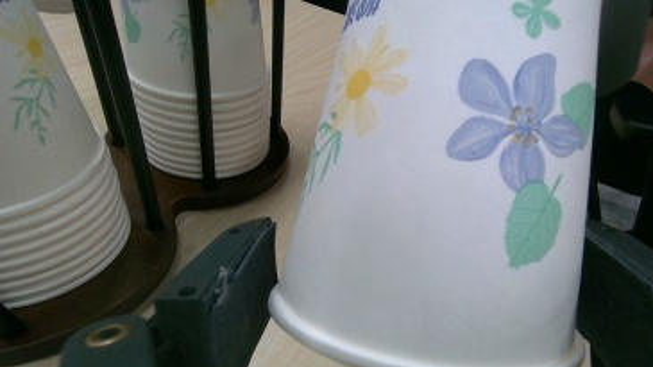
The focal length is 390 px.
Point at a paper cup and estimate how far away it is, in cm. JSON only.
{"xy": [428, 289], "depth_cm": 6.3}
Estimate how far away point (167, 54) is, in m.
0.172
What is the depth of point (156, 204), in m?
0.179
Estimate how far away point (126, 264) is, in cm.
16.9
